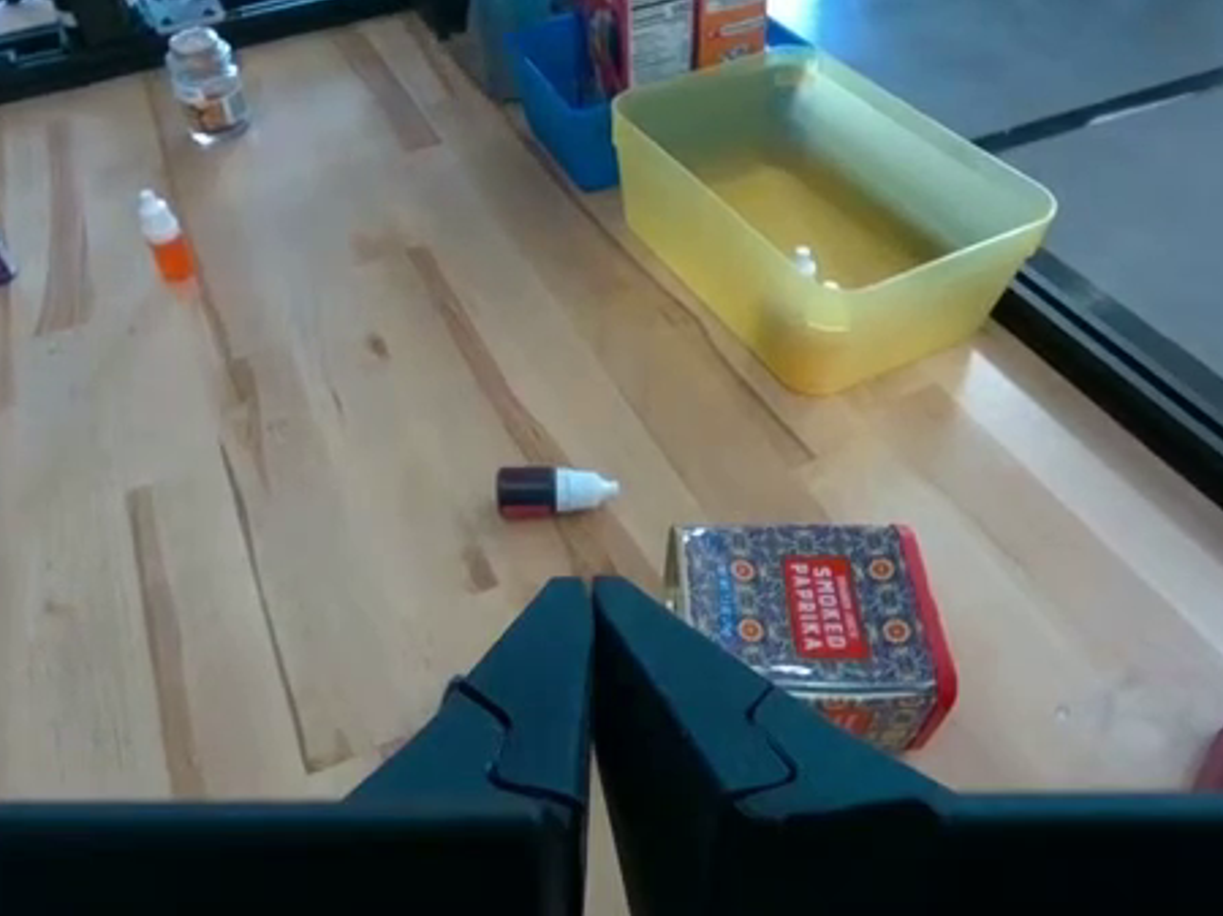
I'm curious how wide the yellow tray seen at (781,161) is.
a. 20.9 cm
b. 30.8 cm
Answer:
a. 20.9 cm
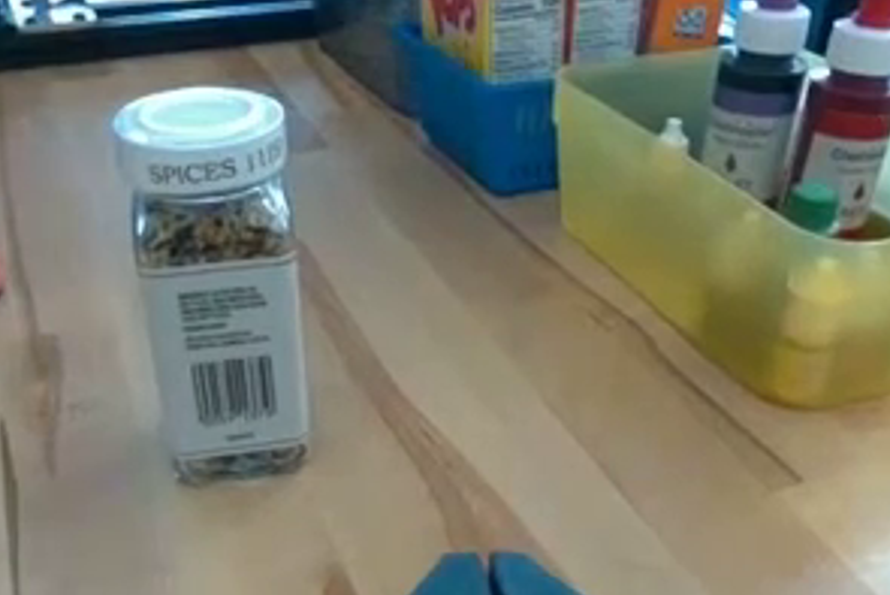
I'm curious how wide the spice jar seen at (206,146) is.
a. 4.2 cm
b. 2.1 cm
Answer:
a. 4.2 cm
